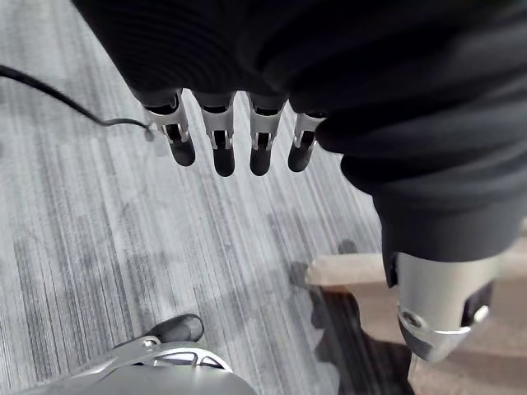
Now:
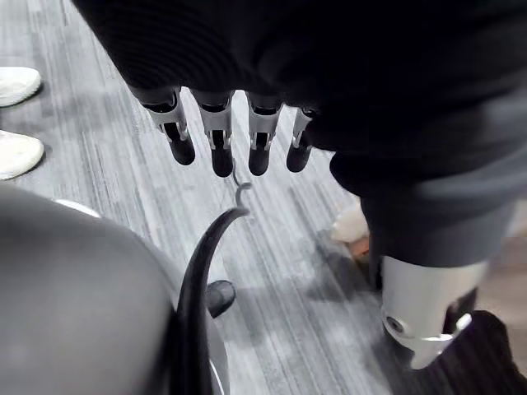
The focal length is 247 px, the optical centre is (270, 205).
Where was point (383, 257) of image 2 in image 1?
on the gripper
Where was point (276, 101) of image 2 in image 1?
on the gripper
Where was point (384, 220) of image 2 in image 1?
on the gripper
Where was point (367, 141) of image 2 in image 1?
on the gripper
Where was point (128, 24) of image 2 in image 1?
on the gripper
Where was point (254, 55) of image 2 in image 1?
on the gripper
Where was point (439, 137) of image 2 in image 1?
on the gripper
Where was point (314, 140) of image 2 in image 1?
on the gripper
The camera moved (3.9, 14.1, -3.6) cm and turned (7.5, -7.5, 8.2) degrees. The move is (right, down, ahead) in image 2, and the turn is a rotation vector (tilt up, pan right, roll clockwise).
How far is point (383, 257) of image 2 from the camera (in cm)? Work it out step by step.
Same point in image 1: it moves with the camera, so can't triangulate
Depth: about 10.4 cm
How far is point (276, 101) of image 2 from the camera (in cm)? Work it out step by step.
Same point in image 1: it moves with the camera, so can't triangulate
Depth: about 11.4 cm
